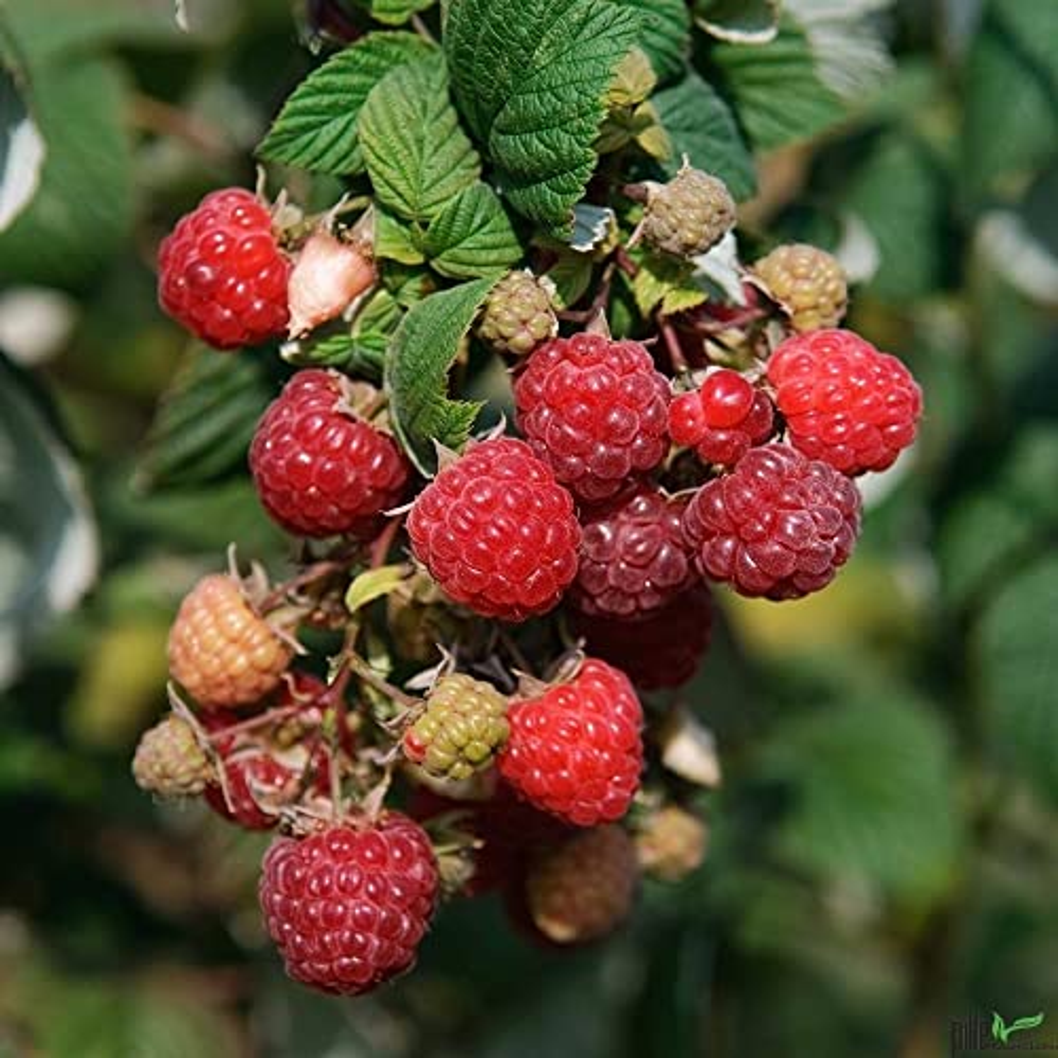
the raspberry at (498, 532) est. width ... 2.0cm
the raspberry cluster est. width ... 10.7cm
